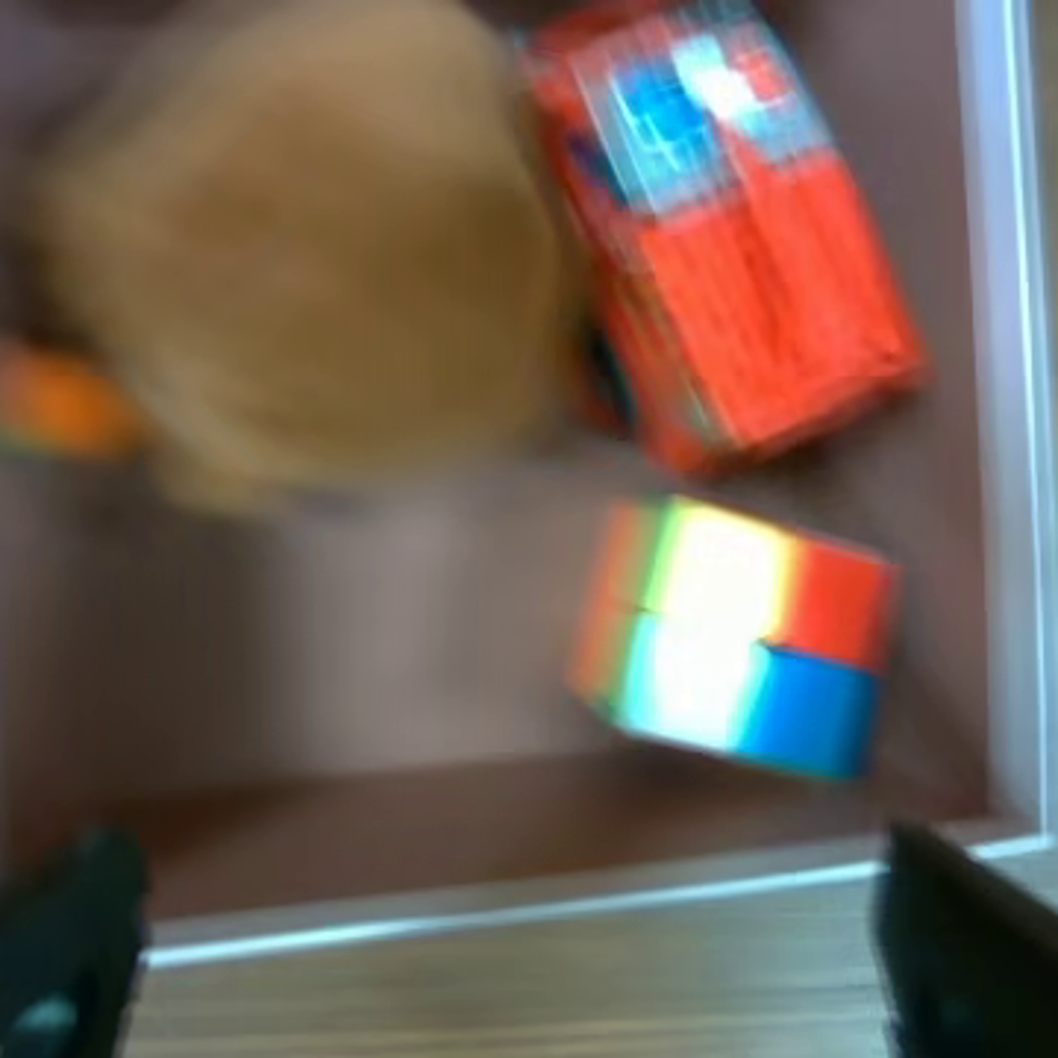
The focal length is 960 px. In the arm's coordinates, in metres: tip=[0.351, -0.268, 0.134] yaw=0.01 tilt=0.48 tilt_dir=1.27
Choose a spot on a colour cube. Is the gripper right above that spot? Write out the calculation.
Colour cube: pixel (739, 606)
Going straight down, the gripper lands at: (420, 666)
Gap right in the image ≈ 0.063 m
Gap up in the image ≈ 0.018 m
Image right, in the arm's axes = (cos(yaw), sin(yaw)) = (cos(0.01), sin(0.01)) = (1.000, 0.010)
Image up, in the arm's axes = (-sin(yaw), cos(yaw)) = (-0.010, 1.000)
Move = gap right × image right + gap up × image up = 0.063 × (1.000, 0.010) + 0.018 × (-0.010, 1.000) = (0.063, 0.019) m
Goal = tip + move = (0.351, -0.268) + (0.063, 0.019) = (0.414, -0.249) m
Distance to move = √(0.063² + 0.019²) = 0.066 m
Lined up (within 0.02 m)? 0.066 ≥ 0.02, so no
